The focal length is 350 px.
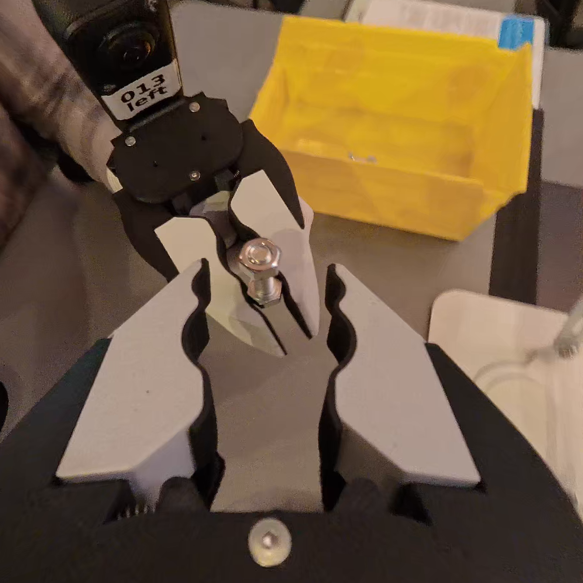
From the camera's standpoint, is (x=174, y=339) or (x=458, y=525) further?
(x=174, y=339)

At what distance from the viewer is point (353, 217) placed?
428 mm

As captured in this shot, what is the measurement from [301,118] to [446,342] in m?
0.36

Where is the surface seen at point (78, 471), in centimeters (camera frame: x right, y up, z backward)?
(-3.8, -3.2, -5.9)

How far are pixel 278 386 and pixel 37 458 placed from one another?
11.69 inches

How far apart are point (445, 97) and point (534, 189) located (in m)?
0.16

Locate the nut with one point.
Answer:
(257, 256)

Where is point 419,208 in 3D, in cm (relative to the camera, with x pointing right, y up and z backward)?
(13.1, 8.6, -37.9)

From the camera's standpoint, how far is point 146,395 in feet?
0.24

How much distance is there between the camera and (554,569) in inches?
2.06

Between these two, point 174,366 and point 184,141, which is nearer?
point 174,366

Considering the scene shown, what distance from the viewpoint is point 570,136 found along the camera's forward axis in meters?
0.49

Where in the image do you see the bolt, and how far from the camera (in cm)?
(264, 291), 16.7 cm

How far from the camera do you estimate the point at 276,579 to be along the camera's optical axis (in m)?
0.04

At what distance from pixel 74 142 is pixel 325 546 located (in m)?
0.46

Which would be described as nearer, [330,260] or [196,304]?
[196,304]

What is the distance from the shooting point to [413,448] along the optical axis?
0.221 feet

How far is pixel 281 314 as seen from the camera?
0.32 meters

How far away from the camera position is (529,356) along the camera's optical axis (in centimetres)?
36.1
